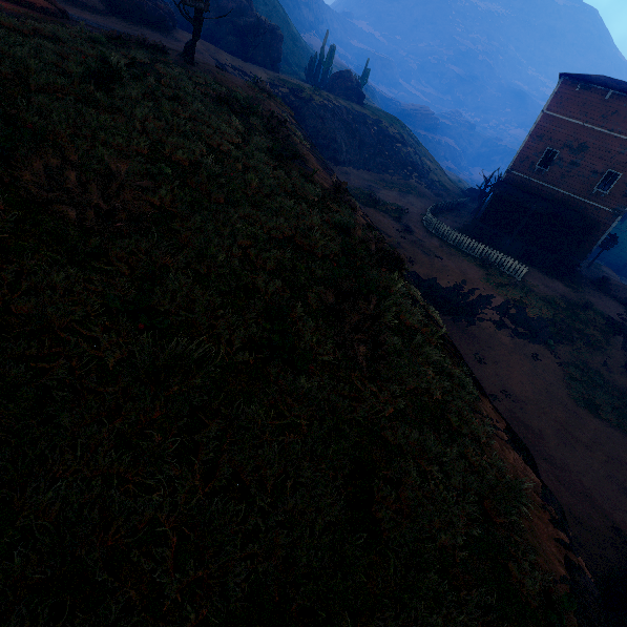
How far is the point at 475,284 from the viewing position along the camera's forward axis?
64.3 ft

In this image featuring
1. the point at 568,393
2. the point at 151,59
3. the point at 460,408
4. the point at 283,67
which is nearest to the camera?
the point at 460,408

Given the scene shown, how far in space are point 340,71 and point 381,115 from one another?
7.38 meters

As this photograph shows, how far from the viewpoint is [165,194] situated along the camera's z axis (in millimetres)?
4830

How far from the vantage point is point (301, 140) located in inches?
556

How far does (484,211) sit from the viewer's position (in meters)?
26.8

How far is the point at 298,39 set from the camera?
61081mm

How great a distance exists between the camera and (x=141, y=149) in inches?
216

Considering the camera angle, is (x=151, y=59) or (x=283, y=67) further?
(x=283, y=67)

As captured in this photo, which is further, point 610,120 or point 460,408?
point 610,120

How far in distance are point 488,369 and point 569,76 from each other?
20.6m

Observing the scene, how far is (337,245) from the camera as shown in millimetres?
6663

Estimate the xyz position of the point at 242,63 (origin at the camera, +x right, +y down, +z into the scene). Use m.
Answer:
(-6.51, -22.83, 30.56)

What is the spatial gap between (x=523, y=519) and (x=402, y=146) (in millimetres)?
43518

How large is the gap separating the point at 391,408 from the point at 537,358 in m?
17.5

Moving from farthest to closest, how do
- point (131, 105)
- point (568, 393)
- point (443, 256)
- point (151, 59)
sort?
1. point (443, 256)
2. point (568, 393)
3. point (151, 59)
4. point (131, 105)

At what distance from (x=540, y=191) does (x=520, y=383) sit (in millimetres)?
16676

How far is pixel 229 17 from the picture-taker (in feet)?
116

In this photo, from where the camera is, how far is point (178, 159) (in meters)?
5.91

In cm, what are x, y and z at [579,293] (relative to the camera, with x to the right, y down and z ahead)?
(1813, -137, 2271)

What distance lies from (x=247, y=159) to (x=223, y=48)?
37.8 m

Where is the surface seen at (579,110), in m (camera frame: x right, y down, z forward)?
(17.56, -13.40, 21.89)

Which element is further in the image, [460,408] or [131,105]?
[131,105]
